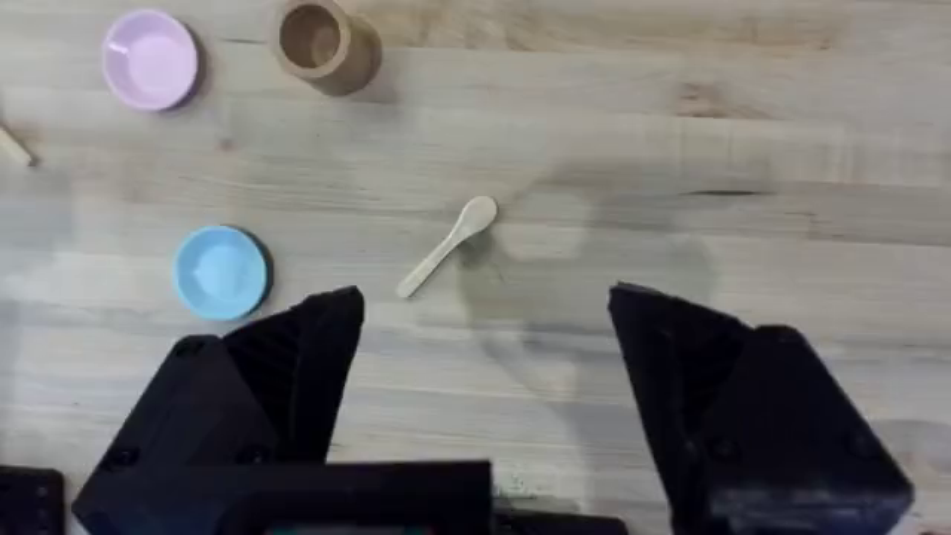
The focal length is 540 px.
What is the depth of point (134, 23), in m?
0.436
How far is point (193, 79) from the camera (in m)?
0.435
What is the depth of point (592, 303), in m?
0.443
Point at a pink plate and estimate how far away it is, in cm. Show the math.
Location: (150, 61)
Edge pixels: (101, 60), (201, 60)
Apparent span = 201 - 101 = 100 px
True span ≈ 8.4 cm
Distance = focal length · true span / apparent span = 540 · 8.4 / 100 = 45.4 cm
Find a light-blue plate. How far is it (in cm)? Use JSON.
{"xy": [220, 271], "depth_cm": 45.4}
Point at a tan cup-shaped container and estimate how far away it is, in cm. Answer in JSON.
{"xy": [320, 46], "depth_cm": 42.6}
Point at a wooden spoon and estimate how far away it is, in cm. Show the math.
Location: (448, 245)
Edge pixels: (408, 298), (492, 198)
Apparent span = √((492 - 408)² + (298 - 198)²) = 131 px
True span ≈ 10.7 cm
Distance = focal length · true span / apparent span = 540 · 10.7 / 131 = 44.1 cm
